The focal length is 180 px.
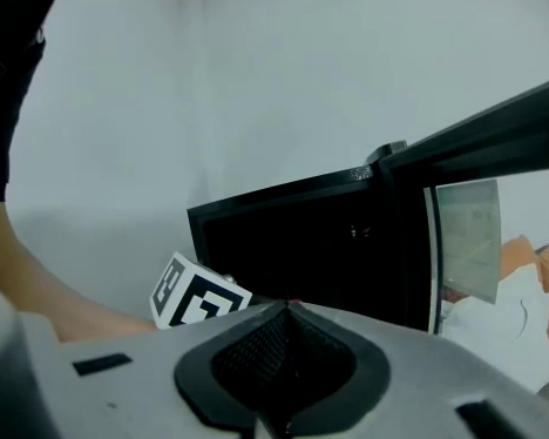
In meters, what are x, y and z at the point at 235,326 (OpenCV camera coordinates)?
(-0.019, 0.051, 0.076)

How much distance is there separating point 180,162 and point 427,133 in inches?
37.98

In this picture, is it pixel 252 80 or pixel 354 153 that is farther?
pixel 252 80

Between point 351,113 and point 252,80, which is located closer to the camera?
point 351,113

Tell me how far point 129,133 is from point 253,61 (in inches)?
22.40

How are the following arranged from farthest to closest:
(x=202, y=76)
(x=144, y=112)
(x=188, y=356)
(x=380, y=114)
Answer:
1. (x=202, y=76)
2. (x=144, y=112)
3. (x=380, y=114)
4. (x=188, y=356)

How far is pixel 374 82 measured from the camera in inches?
18.14

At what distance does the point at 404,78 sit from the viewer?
1.375ft

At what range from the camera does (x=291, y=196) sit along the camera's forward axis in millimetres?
295

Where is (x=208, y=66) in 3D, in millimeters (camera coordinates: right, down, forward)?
(-329, -731, 670)

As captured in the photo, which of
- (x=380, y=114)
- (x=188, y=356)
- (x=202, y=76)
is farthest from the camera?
(x=202, y=76)

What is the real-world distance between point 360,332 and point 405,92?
720 millimetres

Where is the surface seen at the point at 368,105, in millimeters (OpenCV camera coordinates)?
(309, -382, 481)

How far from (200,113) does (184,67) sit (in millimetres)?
343

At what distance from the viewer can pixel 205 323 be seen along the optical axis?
8.1 cm

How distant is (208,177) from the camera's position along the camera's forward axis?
2.331 ft

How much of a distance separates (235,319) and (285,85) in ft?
2.42

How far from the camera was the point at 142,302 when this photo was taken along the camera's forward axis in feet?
1.61

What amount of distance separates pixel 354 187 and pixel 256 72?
683 millimetres

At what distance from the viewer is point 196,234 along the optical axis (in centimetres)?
35.0

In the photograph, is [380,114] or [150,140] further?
[150,140]

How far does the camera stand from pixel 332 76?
1.666 feet

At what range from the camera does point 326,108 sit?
0.53 m
